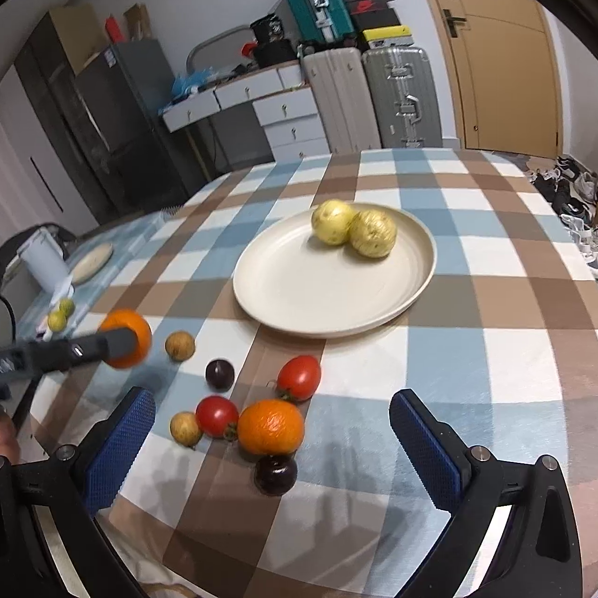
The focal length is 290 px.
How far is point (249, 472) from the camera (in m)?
0.173
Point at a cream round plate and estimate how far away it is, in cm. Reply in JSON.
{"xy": [298, 284], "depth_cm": 28.3}
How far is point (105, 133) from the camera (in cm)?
164.2
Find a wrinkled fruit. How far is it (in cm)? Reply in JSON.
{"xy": [178, 345], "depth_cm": 25.0}
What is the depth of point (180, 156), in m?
1.791
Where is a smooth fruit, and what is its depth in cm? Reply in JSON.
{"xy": [272, 426], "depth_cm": 15.5}
